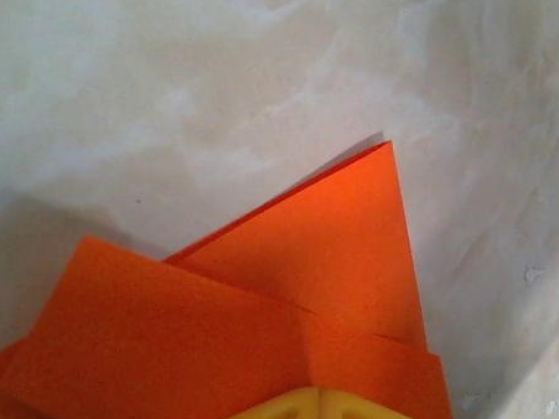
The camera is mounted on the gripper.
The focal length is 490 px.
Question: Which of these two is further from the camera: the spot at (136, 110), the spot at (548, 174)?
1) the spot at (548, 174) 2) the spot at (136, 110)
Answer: 1

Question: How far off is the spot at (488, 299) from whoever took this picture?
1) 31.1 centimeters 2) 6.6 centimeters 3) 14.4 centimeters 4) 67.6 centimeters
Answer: 3

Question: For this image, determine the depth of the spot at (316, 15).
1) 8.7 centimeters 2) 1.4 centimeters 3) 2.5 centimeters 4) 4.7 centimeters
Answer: 1

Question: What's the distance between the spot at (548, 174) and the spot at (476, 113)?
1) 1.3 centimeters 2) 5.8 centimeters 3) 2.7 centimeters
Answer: 2

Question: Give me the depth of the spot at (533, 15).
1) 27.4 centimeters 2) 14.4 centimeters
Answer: 2

